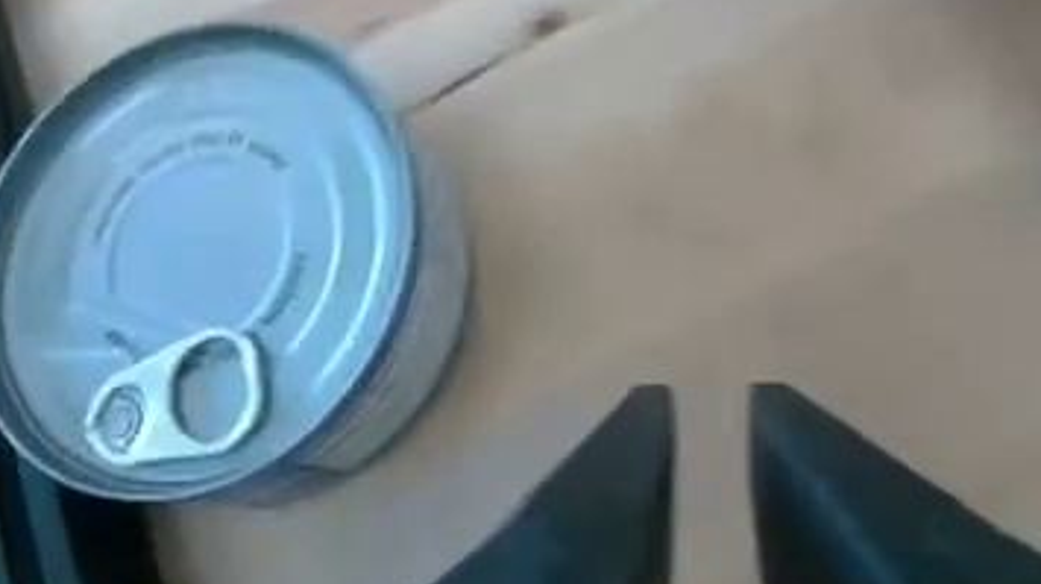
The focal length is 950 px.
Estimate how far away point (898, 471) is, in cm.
8.2
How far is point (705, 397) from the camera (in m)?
0.172
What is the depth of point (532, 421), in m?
0.177
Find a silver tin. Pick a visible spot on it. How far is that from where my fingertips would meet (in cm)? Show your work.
Where the fingertips would meet: at (721, 433), depth ≈ 11.0 cm
Silver tin: at (221, 283), depth ≈ 16.1 cm
Ahead = object depth - fingertip depth = 16.1 - 11.0 = 5.1 cm
Right of the fingertips ≈ -8.0 cm
Down from the fingertips ≈ -1.6 cm
Total distance = sqrt(ahead^2 + right^2 + down^2) = sqrt(5.1^2 + (-8.0)^2 + (-1.6)^2) = 9.6 cm
